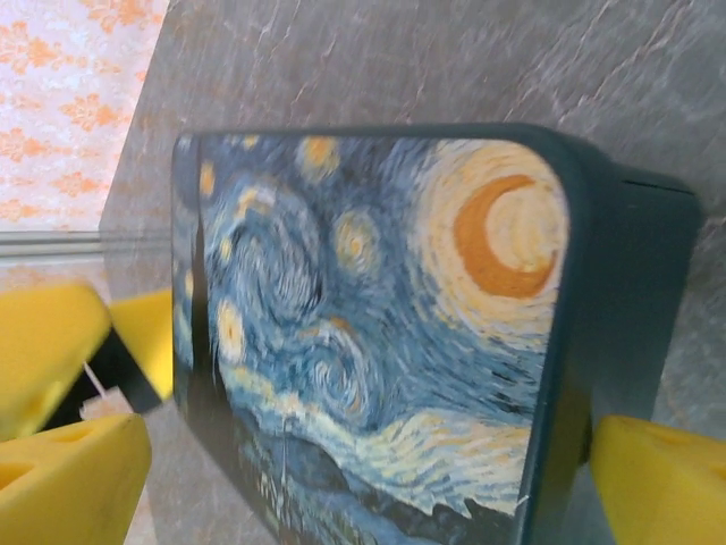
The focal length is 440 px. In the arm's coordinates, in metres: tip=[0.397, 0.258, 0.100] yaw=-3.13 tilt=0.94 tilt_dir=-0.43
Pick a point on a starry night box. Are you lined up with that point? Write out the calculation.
Starry night box: at (416, 309)
Going straight down, the gripper lands at: (384, 429)
Gap right in the image ≈ 0.009 m
Gap up in the image ≈ 0.028 m
Image right, in the arm's axes = (cos(yaw), sin(yaw)) = (cos(-3.13), sin(-3.13)) = (-1.000, -0.012)
Image up, in the arm's axes = (-sin(yaw), cos(yaw)) = (0.012, -1.000)
Move = gap right · image right + gap up · image up = 0.009 · (-1.000, -0.012) + 0.028 · (0.012, -1.000) = (-0.009, -0.028) m
New position = tip + move = (0.397, 0.258) + (-0.009, -0.028) = (0.388, 0.230) m
Length of the move = √((-0.009)² + (-0.028)²) = 0.029 m
Lined up (within 0.02 m)? 0.029 ≥ 0.02, so no
